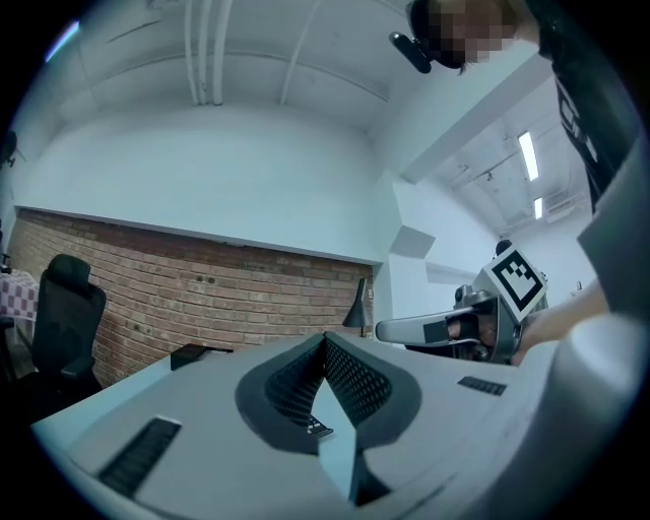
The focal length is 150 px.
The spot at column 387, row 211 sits 103.9cm from the camera.
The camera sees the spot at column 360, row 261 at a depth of 101.3cm.
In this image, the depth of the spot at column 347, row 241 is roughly 96.8cm.
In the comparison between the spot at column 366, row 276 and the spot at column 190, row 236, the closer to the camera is the spot at column 190, row 236.
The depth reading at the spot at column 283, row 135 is 105.4cm.
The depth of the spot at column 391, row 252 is 100.3cm.
